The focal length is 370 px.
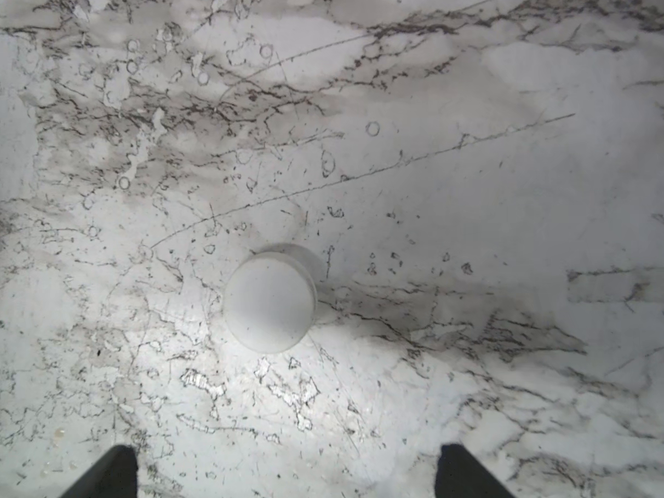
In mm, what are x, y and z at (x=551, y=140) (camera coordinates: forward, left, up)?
(153, -83, 38)

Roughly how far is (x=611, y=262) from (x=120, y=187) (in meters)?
0.20

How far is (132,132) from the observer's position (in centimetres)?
15.6

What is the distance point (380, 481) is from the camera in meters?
0.17

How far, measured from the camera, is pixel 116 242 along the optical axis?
0.16 m

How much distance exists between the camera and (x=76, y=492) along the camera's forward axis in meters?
0.07

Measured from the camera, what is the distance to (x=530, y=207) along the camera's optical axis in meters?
0.15

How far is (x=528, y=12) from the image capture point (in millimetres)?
149

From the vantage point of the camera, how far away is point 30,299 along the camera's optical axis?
162mm

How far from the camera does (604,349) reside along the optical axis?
0.519ft

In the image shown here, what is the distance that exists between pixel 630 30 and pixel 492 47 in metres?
0.05

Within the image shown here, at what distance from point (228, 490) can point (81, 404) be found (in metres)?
0.08

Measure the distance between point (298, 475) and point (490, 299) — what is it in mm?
112

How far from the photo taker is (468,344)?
15.9 centimetres

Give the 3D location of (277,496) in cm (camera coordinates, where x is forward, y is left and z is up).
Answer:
(16.7, 2.6, -10.8)

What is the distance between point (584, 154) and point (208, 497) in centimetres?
21.2

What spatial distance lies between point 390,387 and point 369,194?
0.08 meters

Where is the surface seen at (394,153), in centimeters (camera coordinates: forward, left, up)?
(15.4, -2.4, 3.6)
